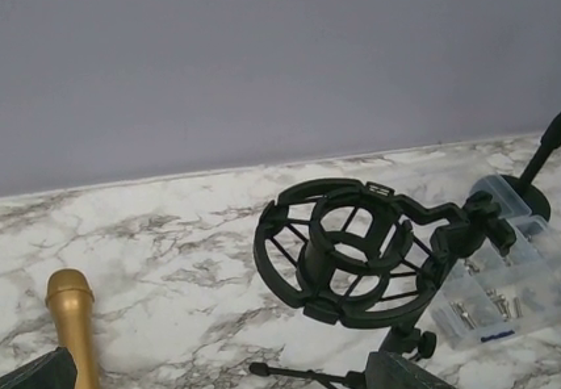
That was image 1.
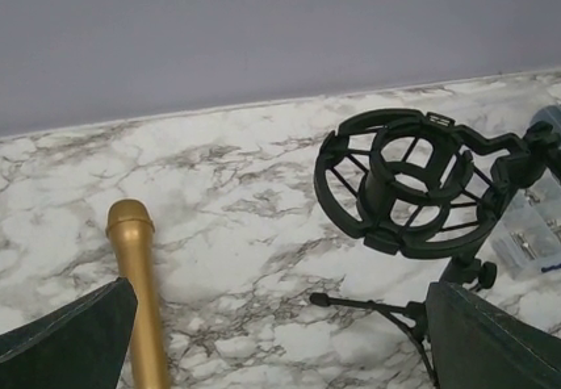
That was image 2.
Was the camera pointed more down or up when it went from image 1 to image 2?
down

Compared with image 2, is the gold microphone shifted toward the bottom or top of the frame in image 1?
bottom

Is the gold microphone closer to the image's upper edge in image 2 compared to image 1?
yes

